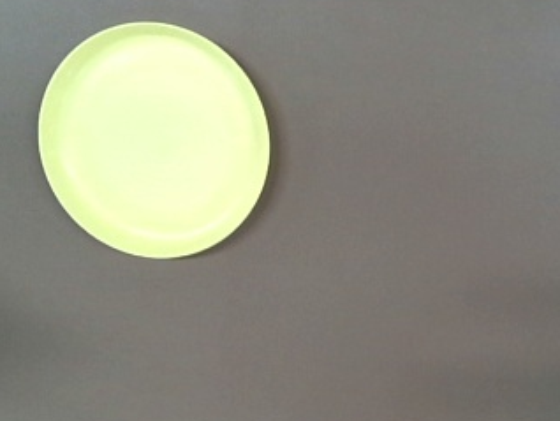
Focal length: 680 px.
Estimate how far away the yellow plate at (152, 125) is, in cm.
54.3
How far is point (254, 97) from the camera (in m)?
0.533
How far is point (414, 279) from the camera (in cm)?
58.4
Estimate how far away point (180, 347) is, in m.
0.604
